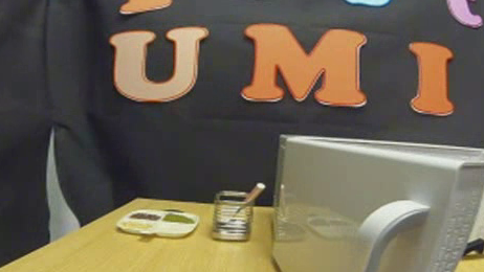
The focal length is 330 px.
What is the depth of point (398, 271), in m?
0.173
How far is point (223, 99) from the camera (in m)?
1.016
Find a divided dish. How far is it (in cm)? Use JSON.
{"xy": [157, 222], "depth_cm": 73.6}
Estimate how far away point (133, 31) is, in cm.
107.1
